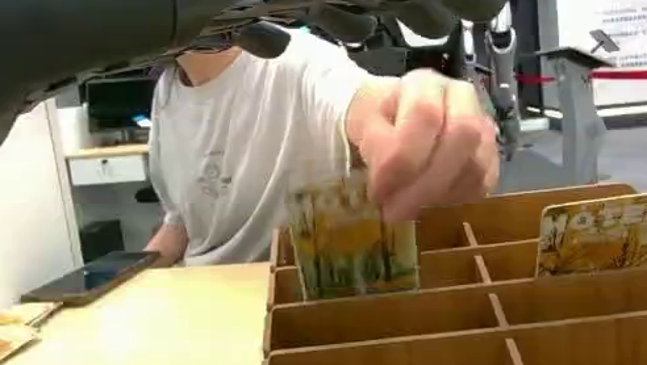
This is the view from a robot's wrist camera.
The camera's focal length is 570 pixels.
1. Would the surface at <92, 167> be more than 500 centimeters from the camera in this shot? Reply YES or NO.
NO
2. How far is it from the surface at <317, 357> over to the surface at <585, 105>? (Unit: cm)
Around 312.4 centimeters, point to point.
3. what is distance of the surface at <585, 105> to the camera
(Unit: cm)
Its depth is about 296.9 centimeters.
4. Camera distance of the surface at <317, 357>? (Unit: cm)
It's 23.3 centimeters away.
